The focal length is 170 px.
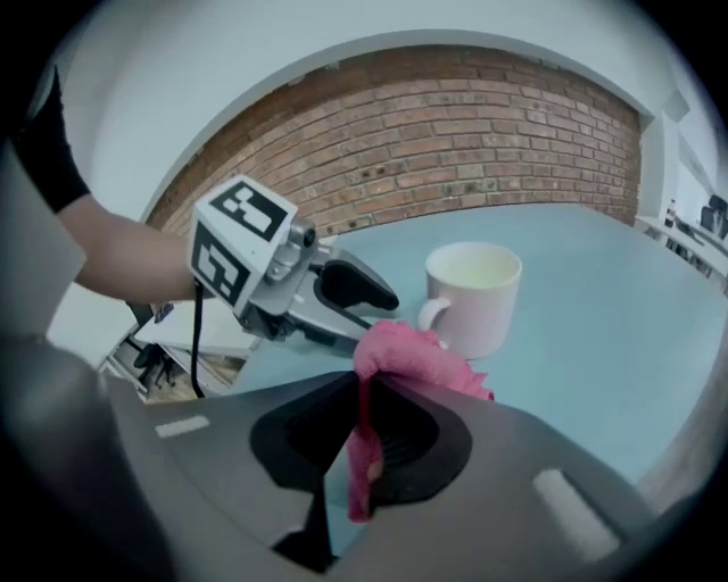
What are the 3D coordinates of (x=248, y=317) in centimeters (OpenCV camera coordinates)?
(-10.0, 2.3, 12.7)

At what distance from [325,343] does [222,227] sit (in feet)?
0.393

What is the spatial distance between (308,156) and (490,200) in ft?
2.476

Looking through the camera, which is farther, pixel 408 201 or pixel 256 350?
pixel 408 201

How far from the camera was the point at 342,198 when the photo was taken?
2.127 ft

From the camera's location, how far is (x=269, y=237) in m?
0.110

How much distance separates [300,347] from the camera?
237 mm

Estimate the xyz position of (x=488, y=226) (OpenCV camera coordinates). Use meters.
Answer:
(0.346, -0.183, 0.416)

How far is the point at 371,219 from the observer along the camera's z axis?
68.7 cm

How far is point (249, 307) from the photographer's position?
11.8 centimetres

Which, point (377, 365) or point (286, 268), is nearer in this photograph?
point (377, 365)

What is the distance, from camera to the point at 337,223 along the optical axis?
0.711 metres

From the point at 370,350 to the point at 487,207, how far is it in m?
0.774

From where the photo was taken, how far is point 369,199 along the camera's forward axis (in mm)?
642

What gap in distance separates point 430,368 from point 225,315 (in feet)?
1.708

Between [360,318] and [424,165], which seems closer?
[360,318]

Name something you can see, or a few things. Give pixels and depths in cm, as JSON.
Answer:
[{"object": "cloth", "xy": [398, 362], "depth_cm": 10.2}]

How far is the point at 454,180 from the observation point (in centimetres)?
55.4
